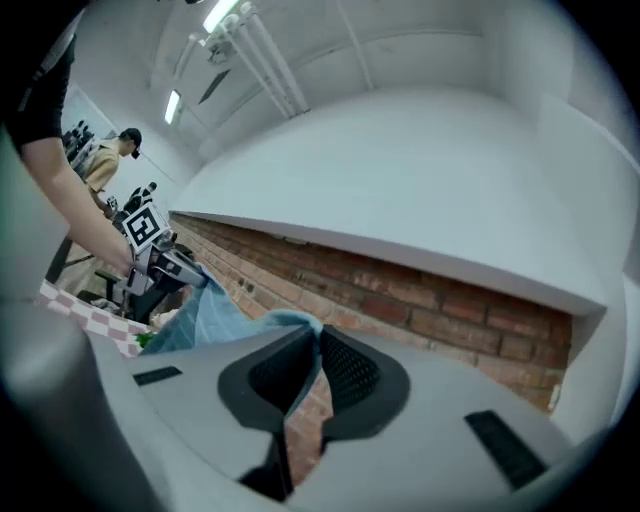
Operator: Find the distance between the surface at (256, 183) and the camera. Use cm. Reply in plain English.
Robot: In this image, the depth of the surface at (256, 183) is roughly 68.0 cm.
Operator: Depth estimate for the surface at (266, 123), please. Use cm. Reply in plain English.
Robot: Along the camera's viewing axis, the surface at (266, 123) is 172.1 cm out.
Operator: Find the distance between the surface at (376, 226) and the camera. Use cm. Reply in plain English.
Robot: In this image, the depth of the surface at (376, 226) is roughly 30.4 cm.
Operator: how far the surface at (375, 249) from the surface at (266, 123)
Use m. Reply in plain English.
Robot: The surface at (375, 249) and the surface at (266, 123) sit about 2.505 m from each other.
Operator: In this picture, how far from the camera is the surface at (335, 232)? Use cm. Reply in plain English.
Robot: From where the picture was taken, the surface at (335, 232) is about 34.9 cm away.
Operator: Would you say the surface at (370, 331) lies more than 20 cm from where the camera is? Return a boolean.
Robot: True
